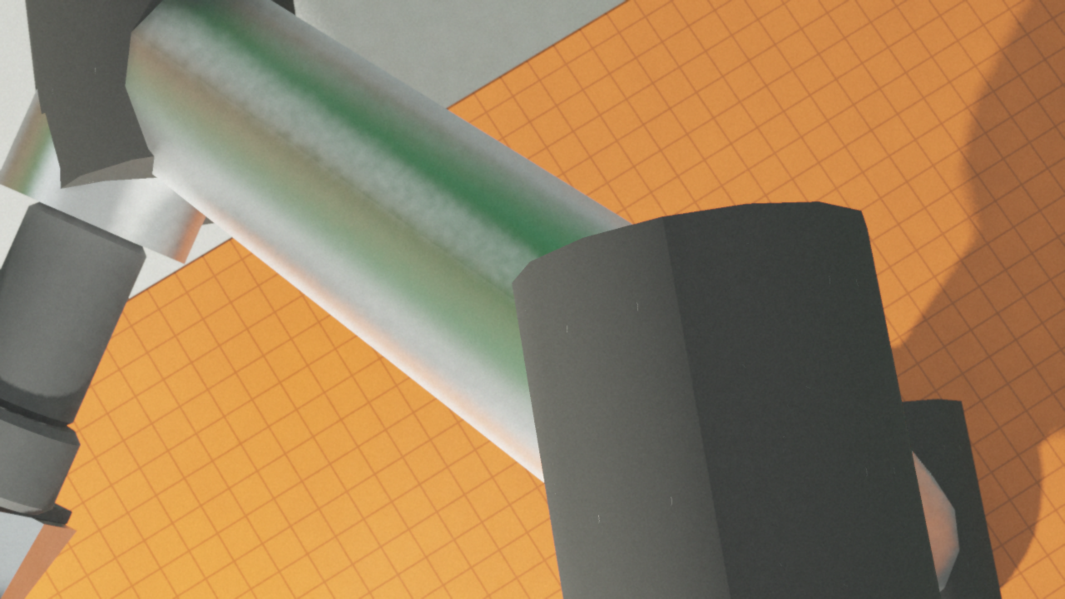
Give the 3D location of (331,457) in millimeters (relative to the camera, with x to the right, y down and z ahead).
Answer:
(-102, 80, 1141)

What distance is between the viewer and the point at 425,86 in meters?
1.99

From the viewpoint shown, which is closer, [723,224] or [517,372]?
[723,224]

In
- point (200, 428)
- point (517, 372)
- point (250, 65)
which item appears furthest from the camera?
point (200, 428)

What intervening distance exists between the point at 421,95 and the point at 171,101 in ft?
0.31

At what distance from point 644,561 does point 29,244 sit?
346 mm

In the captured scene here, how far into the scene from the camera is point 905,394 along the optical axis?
1.15 metres

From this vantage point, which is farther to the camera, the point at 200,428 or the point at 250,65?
the point at 200,428

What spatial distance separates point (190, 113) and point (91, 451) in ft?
1.38

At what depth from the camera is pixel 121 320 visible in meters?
1.16

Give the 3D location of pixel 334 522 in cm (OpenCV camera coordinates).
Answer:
(-10.0, 11.3, 113.4)

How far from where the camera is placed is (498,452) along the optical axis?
1.14m

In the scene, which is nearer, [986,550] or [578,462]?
[578,462]

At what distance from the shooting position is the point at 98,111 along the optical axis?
798mm

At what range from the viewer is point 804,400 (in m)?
0.57

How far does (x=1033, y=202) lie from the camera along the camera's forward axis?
116.9cm

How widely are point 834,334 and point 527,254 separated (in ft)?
0.33

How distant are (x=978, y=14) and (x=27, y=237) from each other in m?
0.57

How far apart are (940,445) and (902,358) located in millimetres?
188

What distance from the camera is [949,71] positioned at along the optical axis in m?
1.18

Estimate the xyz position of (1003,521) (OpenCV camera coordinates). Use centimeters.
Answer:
(23.8, 11.2, 113.3)

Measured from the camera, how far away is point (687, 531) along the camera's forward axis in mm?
565

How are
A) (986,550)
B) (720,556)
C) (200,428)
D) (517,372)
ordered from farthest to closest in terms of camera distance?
(200,428)
(986,550)
(517,372)
(720,556)
